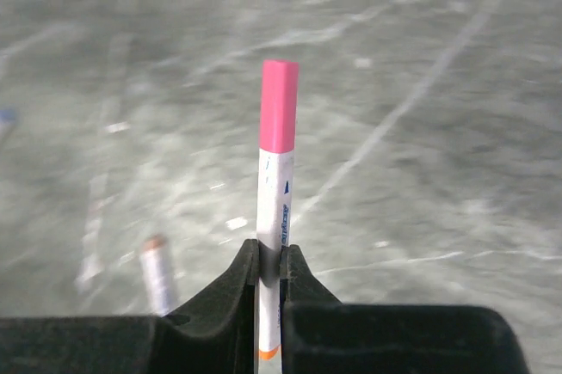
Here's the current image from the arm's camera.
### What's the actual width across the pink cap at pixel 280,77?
I'd put it at 1.2 cm.

